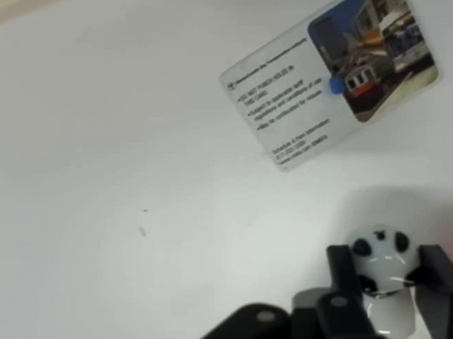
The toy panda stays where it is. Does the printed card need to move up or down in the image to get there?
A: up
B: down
B
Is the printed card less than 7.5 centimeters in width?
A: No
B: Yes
B
